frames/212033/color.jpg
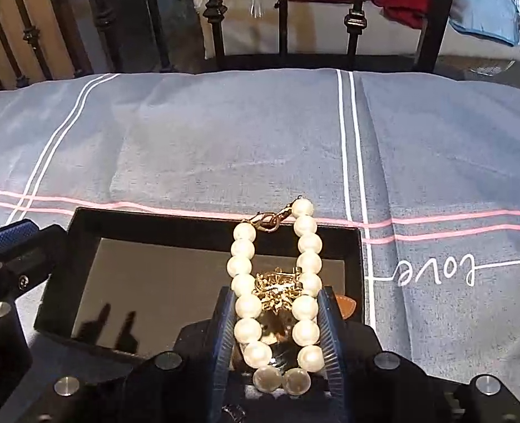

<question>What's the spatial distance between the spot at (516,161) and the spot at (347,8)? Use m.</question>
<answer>0.790</answer>
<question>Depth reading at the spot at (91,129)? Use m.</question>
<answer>0.326</answer>
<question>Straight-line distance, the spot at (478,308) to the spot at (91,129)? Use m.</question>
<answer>0.387</answer>
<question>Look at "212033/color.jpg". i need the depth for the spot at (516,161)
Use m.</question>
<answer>0.266</answer>
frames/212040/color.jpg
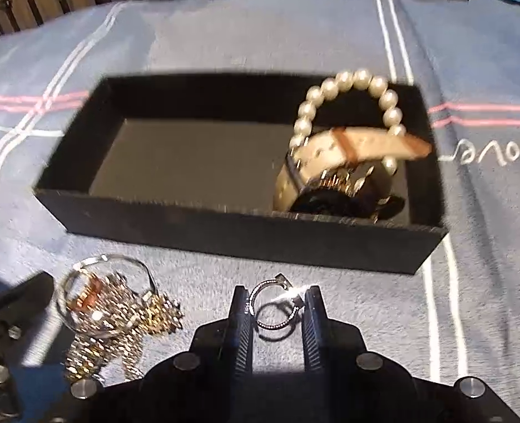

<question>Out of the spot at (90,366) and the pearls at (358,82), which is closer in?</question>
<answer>spot at (90,366)</answer>
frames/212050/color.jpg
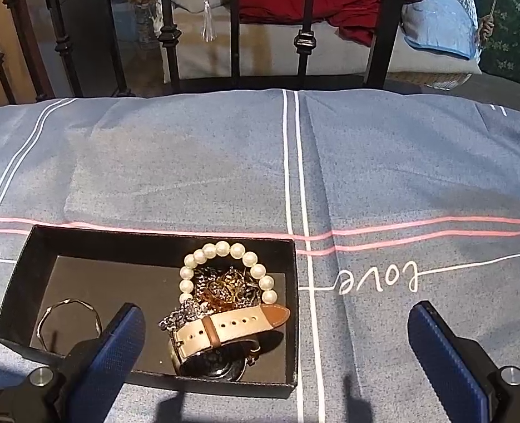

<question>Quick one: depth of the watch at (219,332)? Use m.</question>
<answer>0.161</answer>
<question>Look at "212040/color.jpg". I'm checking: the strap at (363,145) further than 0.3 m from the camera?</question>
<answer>No</answer>
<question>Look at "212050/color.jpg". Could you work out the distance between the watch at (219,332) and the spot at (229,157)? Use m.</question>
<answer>0.194</answer>
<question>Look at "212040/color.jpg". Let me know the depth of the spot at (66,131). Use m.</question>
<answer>0.171</answer>
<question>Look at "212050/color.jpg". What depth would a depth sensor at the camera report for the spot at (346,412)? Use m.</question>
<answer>0.178</answer>
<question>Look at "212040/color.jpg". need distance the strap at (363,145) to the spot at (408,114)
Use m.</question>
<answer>0.074</answer>
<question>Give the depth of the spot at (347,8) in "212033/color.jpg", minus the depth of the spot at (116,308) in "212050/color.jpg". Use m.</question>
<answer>0.617</answer>
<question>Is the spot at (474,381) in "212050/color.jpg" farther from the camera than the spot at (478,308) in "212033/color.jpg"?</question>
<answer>No</answer>
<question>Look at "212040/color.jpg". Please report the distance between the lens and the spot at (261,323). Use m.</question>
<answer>0.144</answer>
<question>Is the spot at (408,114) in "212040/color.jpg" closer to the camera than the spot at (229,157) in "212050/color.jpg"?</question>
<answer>Yes</answer>
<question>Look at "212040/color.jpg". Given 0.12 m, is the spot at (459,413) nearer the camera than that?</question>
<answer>Yes</answer>
